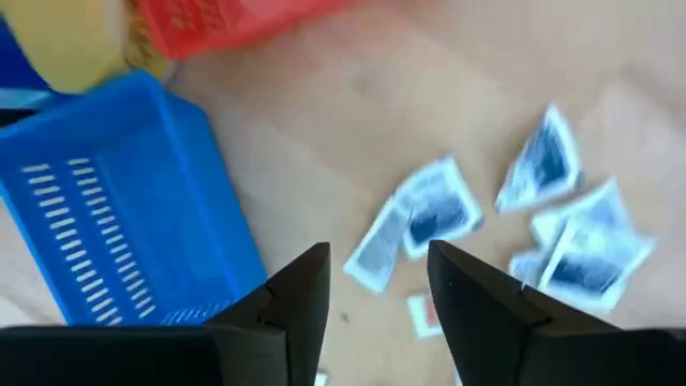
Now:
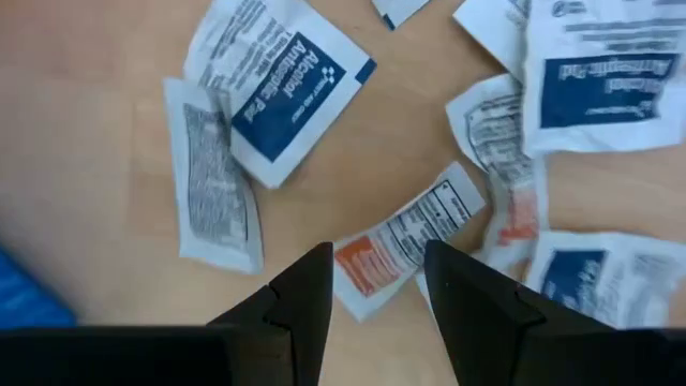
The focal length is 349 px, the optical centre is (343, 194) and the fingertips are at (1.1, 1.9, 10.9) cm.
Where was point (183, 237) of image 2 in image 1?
[350, 261]
